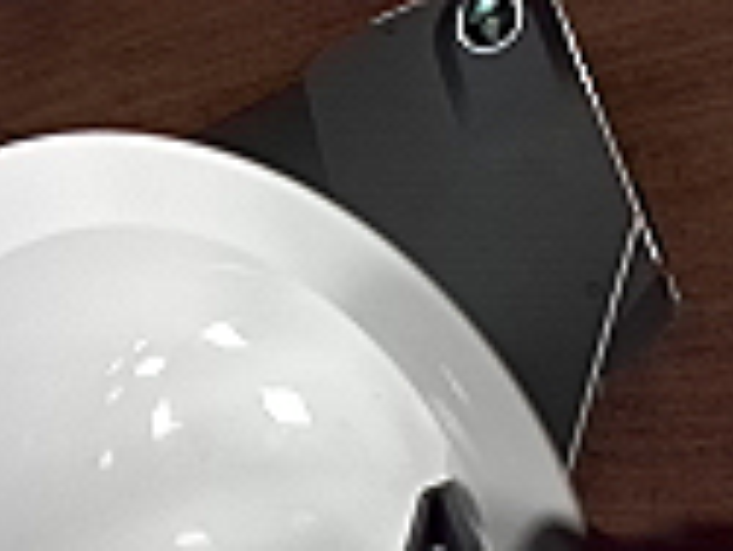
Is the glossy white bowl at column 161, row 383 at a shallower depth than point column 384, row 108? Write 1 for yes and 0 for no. 1
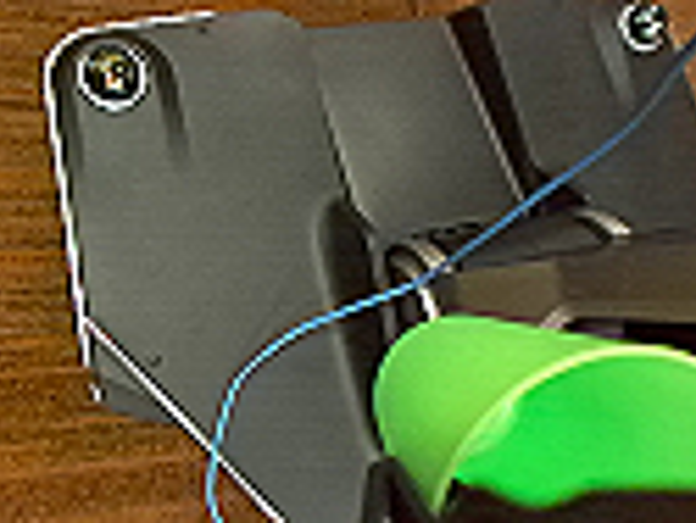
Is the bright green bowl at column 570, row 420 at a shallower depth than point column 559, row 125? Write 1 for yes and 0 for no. 1
